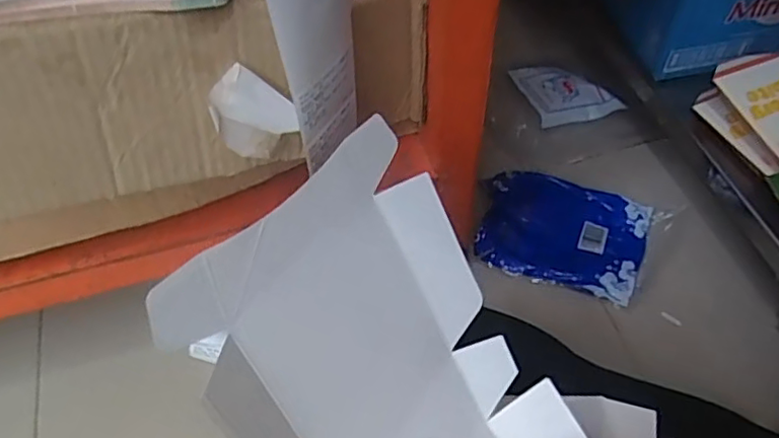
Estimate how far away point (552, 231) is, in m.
0.720
